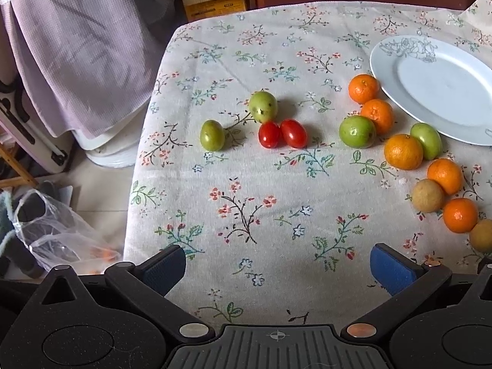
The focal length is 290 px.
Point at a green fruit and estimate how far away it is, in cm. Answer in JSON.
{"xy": [357, 130], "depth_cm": 23.3}
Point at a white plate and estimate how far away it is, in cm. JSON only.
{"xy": [451, 92], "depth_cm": 28.7}
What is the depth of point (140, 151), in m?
0.264
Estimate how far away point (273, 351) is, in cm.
5.4
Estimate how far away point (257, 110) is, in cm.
25.7
